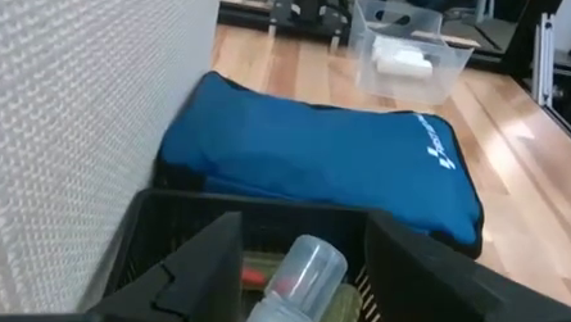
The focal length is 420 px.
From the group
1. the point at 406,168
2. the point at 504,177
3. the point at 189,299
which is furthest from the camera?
the point at 504,177

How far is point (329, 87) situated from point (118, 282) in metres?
0.419

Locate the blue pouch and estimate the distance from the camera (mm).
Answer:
(334, 167), 281 mm

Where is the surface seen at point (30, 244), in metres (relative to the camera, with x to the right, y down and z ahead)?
(-0.082, 0.027, 0.130)

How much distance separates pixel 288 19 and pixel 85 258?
60.4 centimetres

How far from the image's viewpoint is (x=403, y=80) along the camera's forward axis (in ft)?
1.808

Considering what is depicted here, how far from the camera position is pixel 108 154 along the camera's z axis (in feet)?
0.600

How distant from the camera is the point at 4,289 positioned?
120 mm

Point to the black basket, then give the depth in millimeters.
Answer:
[195,212], 257 millimeters

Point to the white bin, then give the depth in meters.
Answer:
[27, 116], 0.112 meters

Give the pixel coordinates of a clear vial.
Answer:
(295, 289)

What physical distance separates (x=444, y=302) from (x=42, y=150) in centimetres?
11.9

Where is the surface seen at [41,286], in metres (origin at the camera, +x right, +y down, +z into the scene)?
(-0.087, 0.045, 0.145)

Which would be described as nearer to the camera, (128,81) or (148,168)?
(128,81)

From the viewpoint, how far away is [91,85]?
0.489ft

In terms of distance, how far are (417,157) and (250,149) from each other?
4.80 inches

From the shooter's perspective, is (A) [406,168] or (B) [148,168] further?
(A) [406,168]

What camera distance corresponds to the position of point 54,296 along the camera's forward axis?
0.157 metres

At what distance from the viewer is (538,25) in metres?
0.680

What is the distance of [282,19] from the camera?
0.707m

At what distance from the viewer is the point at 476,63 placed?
73.8 centimetres
